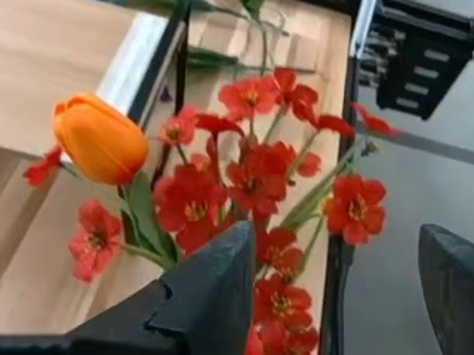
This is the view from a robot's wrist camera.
Grasp planning: width of the orange tulip at (102, 140), in centimetres?

2.9 cm

Along whichever side is longest, how long is the orange tulip at (102, 140), in centimetres?

4.3 cm

